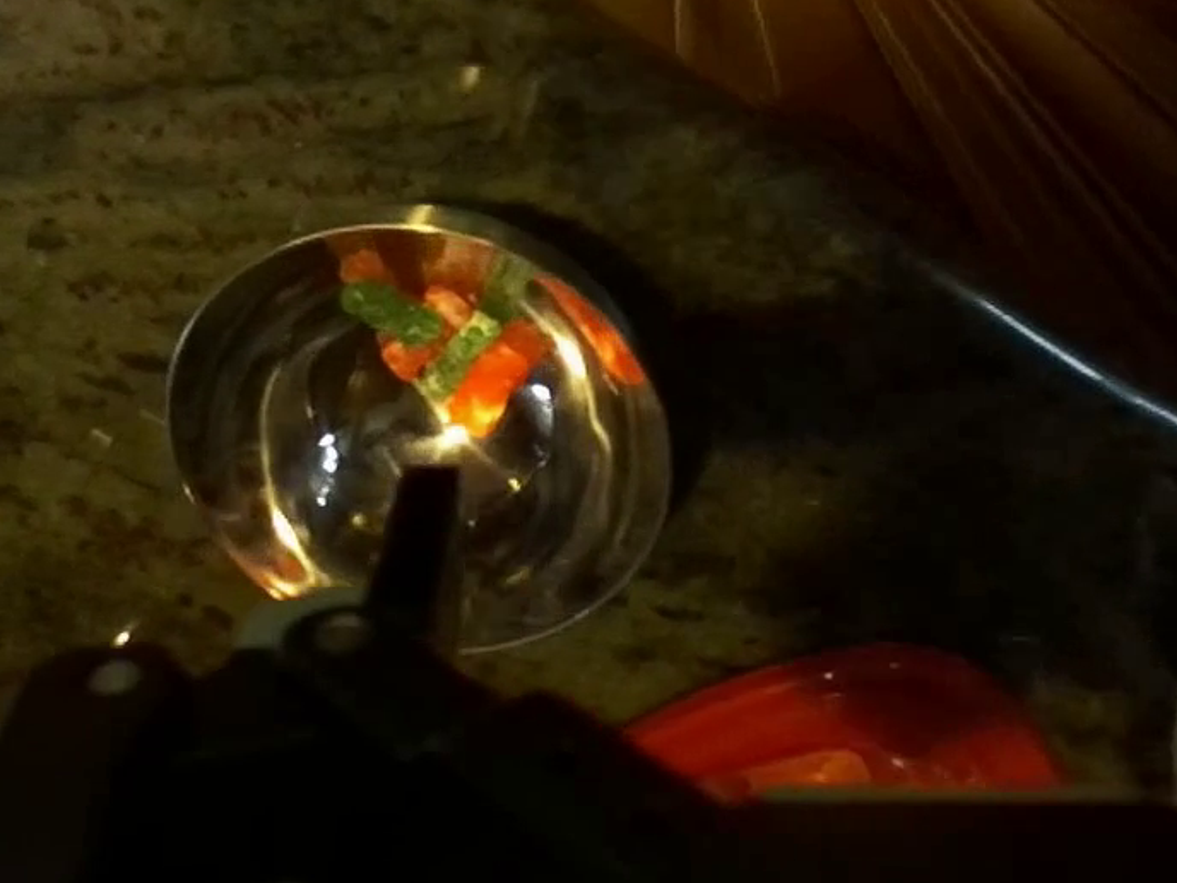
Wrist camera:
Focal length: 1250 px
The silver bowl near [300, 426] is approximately 12 centimeters in width.
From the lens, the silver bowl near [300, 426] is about 33 centimeters away.
